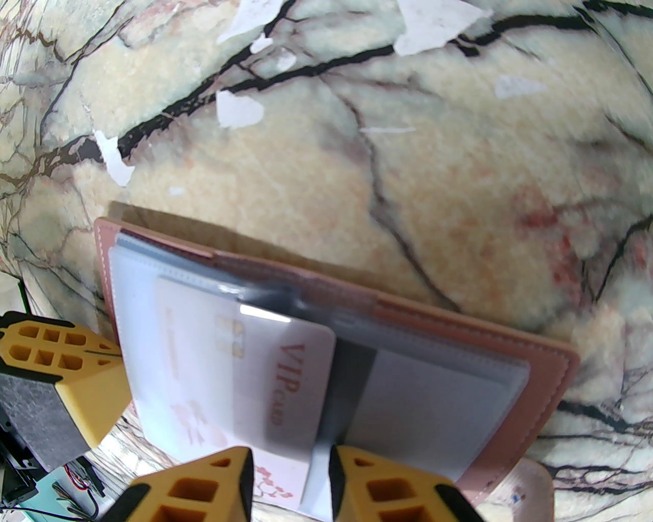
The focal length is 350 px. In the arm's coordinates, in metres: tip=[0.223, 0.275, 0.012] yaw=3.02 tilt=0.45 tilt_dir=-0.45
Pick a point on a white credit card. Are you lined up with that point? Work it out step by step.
White credit card: at (286, 376)
Spot straight below the gripper: (303, 433)
Gap right in the image: about -0.005 m
Gap up in the image: about 0.021 m
Image right, in the arm's axes = (cos(yaw), sin(yaw)) = (cos(3.02), sin(3.02)) = (-0.993, 0.121)
Image up, in the arm's axes = (-sin(yaw), cos(yaw)) = (-0.121, -0.993)
Move = gap right * image right + gap up * image up = -0.005 * (-0.993, 0.121) + 0.021 * (-0.121, -0.993) = (0.002, -0.021) m
New position = tip + move = (0.223, 0.275) + (0.002, -0.021) = (0.225, 0.254) m
Distance to move = sqrt(0.002^2 + (-0.021)^2) = 0.021 m
Lined up (within 0.02 m)? 0.021 >= 0.02, so no
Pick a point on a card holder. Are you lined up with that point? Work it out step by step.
Card holder: at (510, 367)
Spot straight below the gripper: (303, 433)
Gap right in the image: about 0.050 m
Gap up in the image: about 0.032 m
Image right, in the arm's axes = (cos(yaw), sin(yaw)) = (cos(3.02), sin(3.02)) = (-0.993, 0.121)
Image up, in the arm's axes = (-sin(yaw), cos(yaw)) = (-0.121, -0.993)
Move = gap right * image right + gap up * image up = 0.050 * (-0.993, 0.121) + 0.032 * (-0.121, -0.993) = (-0.054, -0.026) m
New position = tip + move = (0.223, 0.275) + (-0.054, -0.026) = (0.169, 0.249) m
Distance to move = sqrt((-0.054)^2 + (-0.026)^2) = 0.060 m
Lined up (within 0.02 m)? 0.060 >= 0.02, so no
